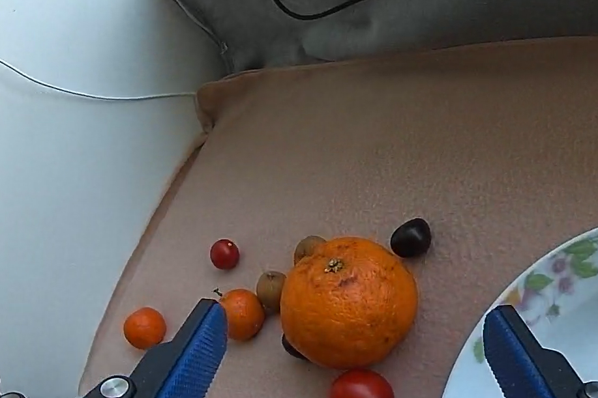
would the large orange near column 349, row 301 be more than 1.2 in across yes
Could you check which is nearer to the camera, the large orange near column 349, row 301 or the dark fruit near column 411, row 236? the large orange
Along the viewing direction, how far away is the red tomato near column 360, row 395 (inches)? 7.8 in
